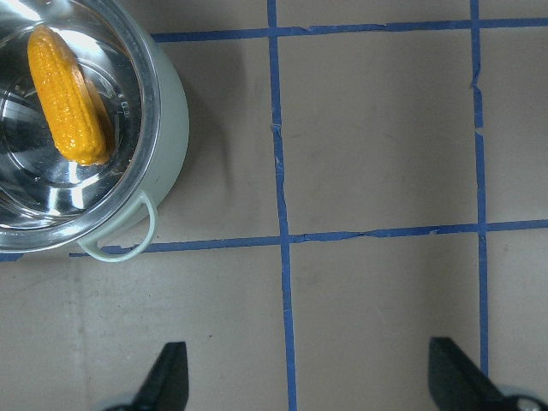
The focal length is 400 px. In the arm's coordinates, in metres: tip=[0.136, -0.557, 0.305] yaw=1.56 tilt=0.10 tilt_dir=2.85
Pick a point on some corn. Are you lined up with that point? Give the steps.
Corn: pixel (68, 98)
Going straight down, the gripper lands at: (280, 256)
Error right in the image: about -0.198 m
Error up in the image: about 0.161 m
Image right, in the arm's axes = (cos(yaw), sin(yaw)) = (cos(1.56), sin(1.56)) = (0.011, 1.000)
Image up, in the arm's axes = (-sin(yaw), cos(yaw)) = (-1.000, 0.011)
Move = error right * image right + error up * image up = -0.198 * (0.011, 1.000) + 0.161 * (-1.000, 0.011) = (-0.163, -0.196) m
New position = tip + move = (0.136, -0.557) + (-0.163, -0.196) = (-0.027, -0.753) m
Length of the move = sqrt((-0.163)^2 + (-0.196)^2) = 0.255 m
Lined up (within 0.02 m)? 0.255 >= 0.02, so no
